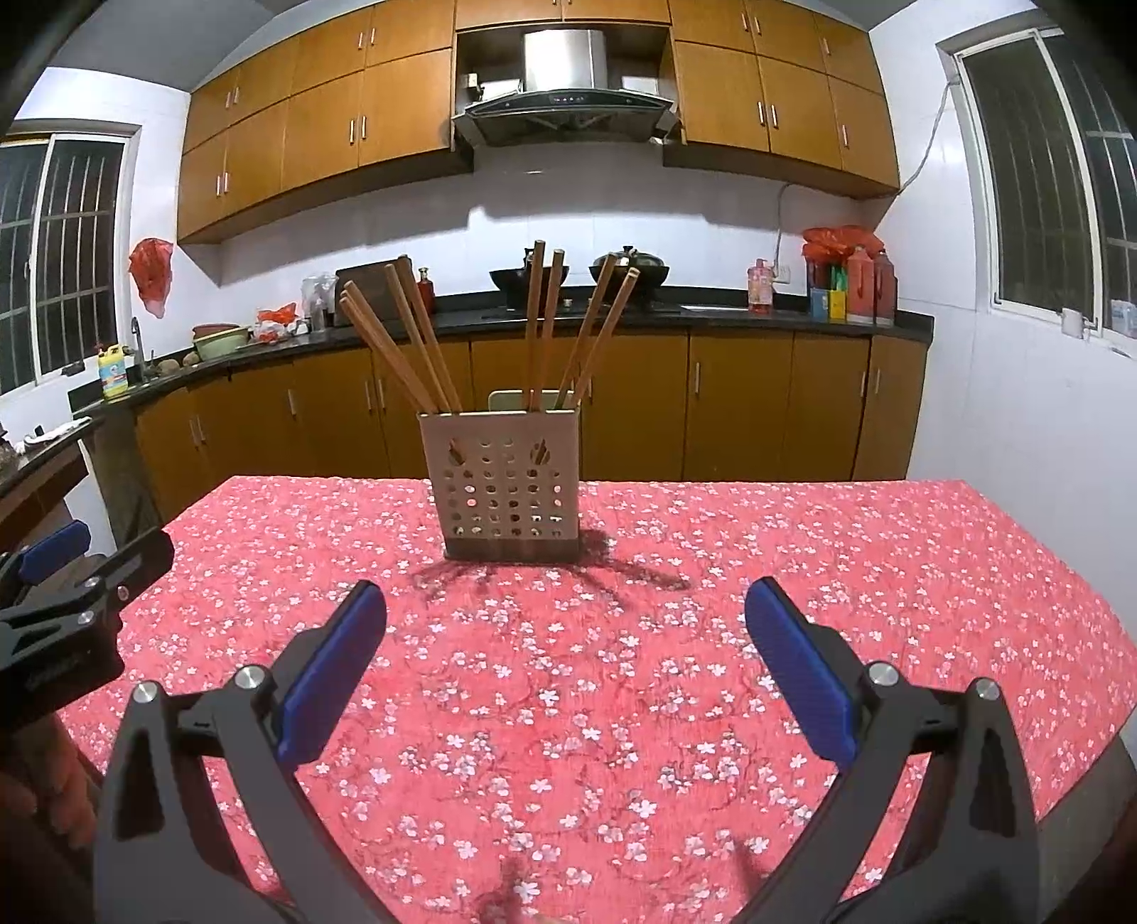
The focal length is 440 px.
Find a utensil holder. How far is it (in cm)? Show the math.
Location: (503, 473)
Edges: (432, 486), (578, 486)
Size in the image = 578 - 432 = 146 px
True size ~ 12.5 cm
Depth = focal length * true size / size in the image = 440 * 12.5 / 146 = 37.7 cm
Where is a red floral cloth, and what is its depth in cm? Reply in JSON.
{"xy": [582, 742], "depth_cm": 21.5}
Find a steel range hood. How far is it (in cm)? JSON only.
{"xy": [566, 101], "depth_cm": 119.0}
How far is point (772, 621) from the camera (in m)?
0.09
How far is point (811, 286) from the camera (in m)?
1.76
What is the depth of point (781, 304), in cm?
184.4
